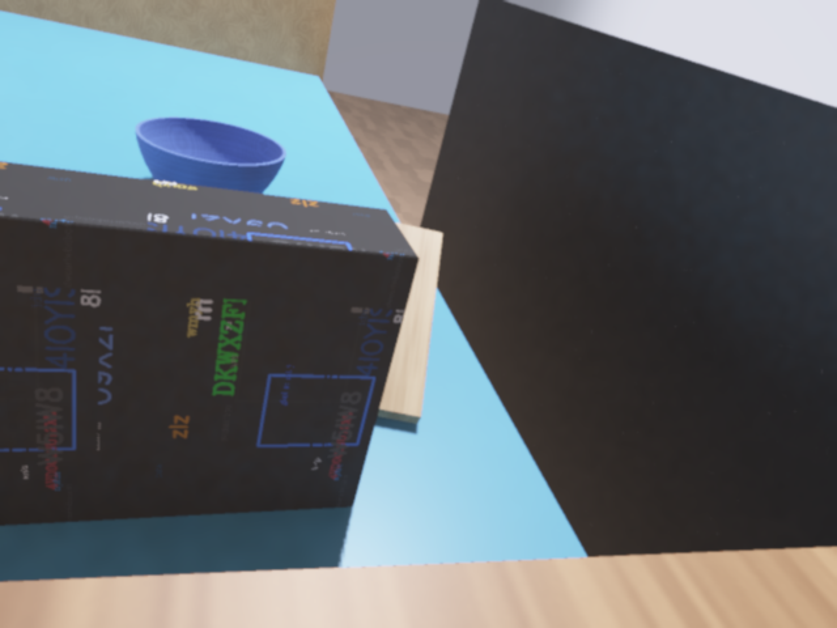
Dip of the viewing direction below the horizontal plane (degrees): 27
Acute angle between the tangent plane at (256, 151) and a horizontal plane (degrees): 70
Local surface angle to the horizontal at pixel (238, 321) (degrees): 90
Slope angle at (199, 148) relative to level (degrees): 64
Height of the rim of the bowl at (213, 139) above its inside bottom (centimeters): 6.6
